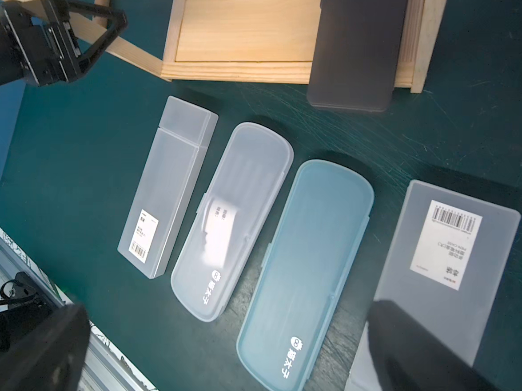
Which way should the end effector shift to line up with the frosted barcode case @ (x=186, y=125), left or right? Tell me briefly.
Left, no doubt.
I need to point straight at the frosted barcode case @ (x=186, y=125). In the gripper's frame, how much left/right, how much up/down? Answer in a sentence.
Move the gripper 4.6 cm to the left and 5.2 cm down.
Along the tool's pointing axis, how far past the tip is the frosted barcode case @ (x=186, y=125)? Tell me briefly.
29.7 cm in the pointing direction.
